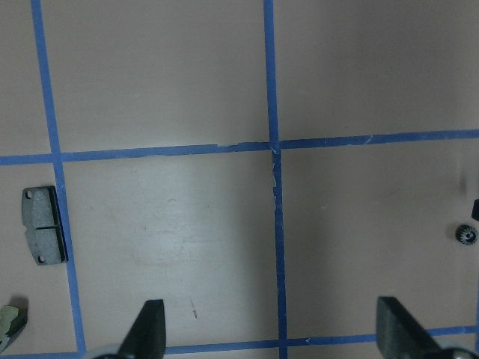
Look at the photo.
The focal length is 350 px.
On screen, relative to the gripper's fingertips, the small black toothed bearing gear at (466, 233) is higher.
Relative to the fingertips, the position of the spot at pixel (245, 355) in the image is lower.
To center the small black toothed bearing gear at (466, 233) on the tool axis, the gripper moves 9.6 in right and 1.2 in down.
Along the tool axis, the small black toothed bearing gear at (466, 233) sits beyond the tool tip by 9.3 in.
